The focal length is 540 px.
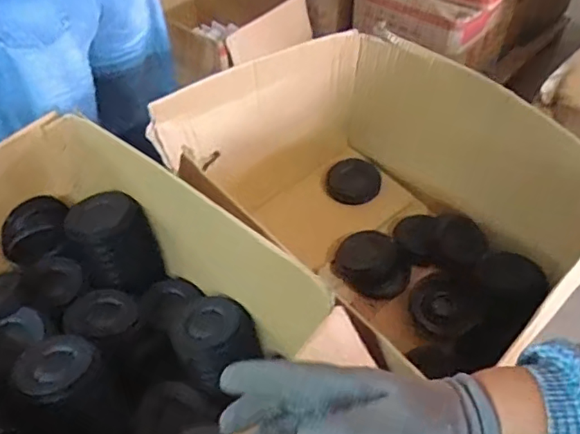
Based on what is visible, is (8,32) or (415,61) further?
(415,61)

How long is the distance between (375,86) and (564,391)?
873 mm

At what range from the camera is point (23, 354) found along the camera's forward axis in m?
0.800

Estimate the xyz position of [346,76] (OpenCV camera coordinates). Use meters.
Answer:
(0.115, -0.287, 1.100)

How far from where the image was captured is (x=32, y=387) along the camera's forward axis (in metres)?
0.748

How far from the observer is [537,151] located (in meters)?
1.253

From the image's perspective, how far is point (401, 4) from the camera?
1830 millimetres

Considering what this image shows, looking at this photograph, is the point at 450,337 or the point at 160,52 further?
the point at 160,52

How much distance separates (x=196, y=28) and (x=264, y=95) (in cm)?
144.7

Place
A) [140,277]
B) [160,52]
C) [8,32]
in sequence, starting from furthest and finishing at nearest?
[160,52], [140,277], [8,32]

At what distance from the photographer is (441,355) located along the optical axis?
0.973 meters

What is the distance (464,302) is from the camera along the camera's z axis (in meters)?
1.060

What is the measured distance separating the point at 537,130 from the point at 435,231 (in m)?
0.331

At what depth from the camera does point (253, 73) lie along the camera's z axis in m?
1.043

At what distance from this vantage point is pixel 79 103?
983 mm

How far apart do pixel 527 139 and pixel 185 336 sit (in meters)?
0.876

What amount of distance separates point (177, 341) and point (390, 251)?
1.582ft

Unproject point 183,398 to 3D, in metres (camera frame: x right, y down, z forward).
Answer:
(-0.174, 0.296, 0.880)

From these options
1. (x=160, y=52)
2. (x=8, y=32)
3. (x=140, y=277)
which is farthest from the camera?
(x=160, y=52)

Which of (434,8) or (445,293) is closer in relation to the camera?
(445,293)

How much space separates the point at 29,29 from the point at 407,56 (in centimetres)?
66.0

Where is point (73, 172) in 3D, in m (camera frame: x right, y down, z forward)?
(-0.391, -0.081, 0.978)

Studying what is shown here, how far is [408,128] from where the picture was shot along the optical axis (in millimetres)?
1233
